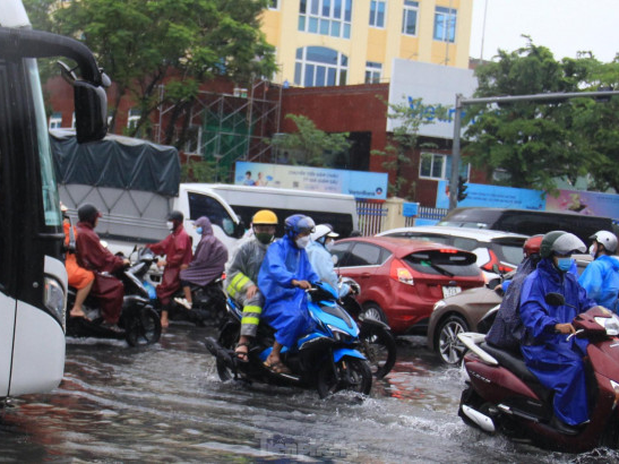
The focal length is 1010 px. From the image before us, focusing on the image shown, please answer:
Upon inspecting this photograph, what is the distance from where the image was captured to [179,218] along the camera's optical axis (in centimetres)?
1530

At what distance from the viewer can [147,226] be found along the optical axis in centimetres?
2046

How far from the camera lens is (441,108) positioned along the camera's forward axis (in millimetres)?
39389

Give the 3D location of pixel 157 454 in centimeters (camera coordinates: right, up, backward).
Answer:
(-99, -145, -659)

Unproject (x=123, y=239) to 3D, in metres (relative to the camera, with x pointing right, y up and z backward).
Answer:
(-3.66, -0.14, -19.97)

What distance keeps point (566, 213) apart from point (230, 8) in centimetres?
1795

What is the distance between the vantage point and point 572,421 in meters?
7.10

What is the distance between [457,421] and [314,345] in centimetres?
143

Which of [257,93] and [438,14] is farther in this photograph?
[438,14]

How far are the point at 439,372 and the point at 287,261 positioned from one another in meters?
3.48

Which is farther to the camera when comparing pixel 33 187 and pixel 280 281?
pixel 280 281

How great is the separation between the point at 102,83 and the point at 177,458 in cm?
242

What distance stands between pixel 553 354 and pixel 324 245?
277 inches

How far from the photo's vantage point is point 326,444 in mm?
7336

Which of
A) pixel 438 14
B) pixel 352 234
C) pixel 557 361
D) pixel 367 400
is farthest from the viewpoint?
pixel 438 14

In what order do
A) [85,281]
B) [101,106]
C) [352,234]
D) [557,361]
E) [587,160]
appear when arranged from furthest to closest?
[587,160] → [352,234] → [85,281] → [557,361] → [101,106]

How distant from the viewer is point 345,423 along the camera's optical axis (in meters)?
8.25

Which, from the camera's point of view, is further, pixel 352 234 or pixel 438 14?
pixel 438 14

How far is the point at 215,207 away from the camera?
2140cm

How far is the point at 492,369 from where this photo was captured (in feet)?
24.9

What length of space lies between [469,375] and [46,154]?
3.57m

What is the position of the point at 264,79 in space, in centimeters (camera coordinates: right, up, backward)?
(-193, 649, -4324)

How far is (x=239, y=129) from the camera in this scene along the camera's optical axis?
42.7 metres
